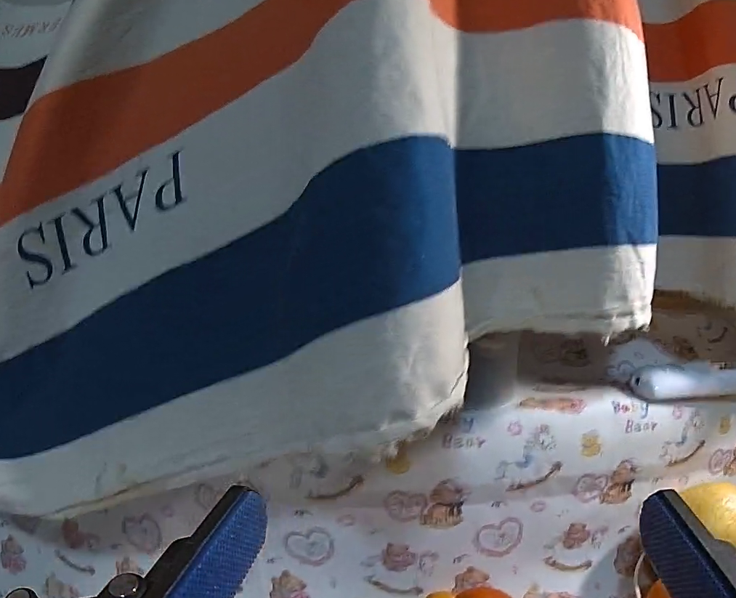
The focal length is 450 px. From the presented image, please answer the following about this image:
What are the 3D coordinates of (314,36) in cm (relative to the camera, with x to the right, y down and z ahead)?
(-3.1, -12.7, 19.0)

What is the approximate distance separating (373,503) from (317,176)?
20.2 cm

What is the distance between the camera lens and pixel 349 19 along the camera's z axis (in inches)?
7.01

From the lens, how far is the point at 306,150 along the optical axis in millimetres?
188

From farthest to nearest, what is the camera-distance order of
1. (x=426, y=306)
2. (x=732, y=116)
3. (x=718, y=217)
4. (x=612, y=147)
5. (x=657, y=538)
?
(x=718, y=217)
(x=732, y=116)
(x=612, y=147)
(x=426, y=306)
(x=657, y=538)

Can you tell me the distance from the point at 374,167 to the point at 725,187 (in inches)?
10.79

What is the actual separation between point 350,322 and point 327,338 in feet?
0.043

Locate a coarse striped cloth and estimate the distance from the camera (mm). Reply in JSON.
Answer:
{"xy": [278, 182], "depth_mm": 202}

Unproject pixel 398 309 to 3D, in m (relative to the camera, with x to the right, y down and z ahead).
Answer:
(0.011, 0.004, 0.164)

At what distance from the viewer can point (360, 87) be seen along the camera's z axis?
0.170 meters

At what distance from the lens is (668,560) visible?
68 mm

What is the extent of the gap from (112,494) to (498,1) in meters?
0.360

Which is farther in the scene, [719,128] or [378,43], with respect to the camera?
[719,128]

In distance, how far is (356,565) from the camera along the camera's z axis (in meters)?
0.267

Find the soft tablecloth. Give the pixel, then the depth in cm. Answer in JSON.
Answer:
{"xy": [336, 545], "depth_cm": 26.8}

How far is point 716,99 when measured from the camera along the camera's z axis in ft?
0.794

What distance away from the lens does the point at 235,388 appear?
21.0 cm

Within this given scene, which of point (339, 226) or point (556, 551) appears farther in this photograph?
point (556, 551)

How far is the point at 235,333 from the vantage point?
0.689 feet
